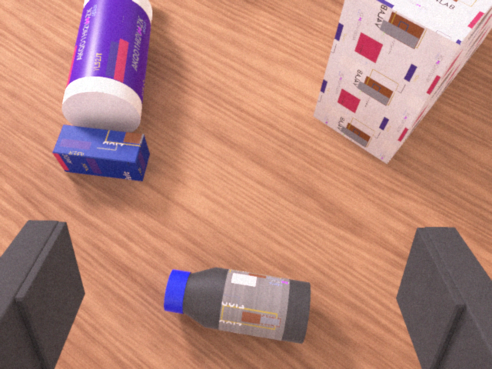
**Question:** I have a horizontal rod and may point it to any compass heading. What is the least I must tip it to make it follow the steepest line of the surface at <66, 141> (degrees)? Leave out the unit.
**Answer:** 0

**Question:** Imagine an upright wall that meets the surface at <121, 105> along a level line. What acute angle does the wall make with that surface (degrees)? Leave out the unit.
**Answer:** 0

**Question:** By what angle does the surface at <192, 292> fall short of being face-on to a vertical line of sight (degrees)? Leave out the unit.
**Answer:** 25

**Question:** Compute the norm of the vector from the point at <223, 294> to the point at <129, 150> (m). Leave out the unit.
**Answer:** 0.14

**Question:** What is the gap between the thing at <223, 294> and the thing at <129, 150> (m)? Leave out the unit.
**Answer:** 0.09

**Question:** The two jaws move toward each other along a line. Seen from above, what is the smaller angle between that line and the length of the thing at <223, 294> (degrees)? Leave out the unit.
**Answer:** 8

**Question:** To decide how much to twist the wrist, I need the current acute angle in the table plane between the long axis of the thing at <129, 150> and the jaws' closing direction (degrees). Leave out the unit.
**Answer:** 6

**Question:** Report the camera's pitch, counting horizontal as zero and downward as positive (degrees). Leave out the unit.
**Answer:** 62

